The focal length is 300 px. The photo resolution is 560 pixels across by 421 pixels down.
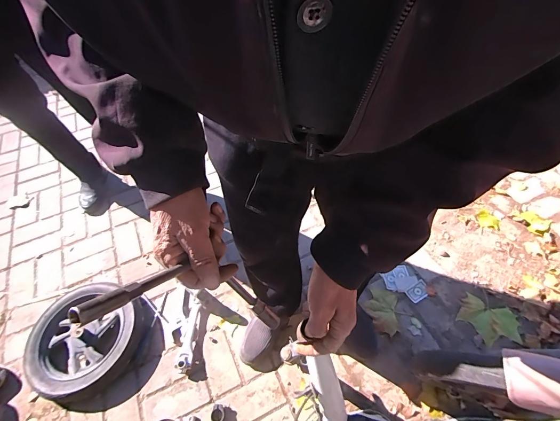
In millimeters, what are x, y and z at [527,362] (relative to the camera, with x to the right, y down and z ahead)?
(493, 302, 599)

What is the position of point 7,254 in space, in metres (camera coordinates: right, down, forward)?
(-1.129, 0.182, 1.247)

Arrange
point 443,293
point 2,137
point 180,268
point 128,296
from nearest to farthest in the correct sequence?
1. point 128,296
2. point 180,268
3. point 443,293
4. point 2,137

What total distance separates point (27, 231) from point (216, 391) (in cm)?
109.5

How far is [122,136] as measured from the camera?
0.244 metres

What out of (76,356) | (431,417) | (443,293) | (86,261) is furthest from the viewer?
(86,261)

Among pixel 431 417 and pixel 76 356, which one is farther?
pixel 76 356

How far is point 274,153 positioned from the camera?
0.361m

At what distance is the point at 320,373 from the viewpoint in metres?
0.560

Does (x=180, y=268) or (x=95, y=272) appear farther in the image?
(x=95, y=272)

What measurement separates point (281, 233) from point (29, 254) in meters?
1.191

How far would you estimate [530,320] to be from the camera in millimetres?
1006

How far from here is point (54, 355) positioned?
0.976 metres

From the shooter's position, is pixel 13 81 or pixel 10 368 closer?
pixel 10 368

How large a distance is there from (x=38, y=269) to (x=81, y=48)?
1.282 metres

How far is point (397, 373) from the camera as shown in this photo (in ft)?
3.071

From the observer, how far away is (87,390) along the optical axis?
91.2 centimetres

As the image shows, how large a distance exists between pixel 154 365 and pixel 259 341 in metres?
0.349

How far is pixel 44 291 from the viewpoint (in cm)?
112.7

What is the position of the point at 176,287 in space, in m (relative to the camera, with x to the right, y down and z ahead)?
(-0.389, 0.290, 1.133)

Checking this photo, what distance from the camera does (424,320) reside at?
1.023 meters

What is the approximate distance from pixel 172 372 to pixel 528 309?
47.55 inches

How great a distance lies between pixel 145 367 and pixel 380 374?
74.4 centimetres
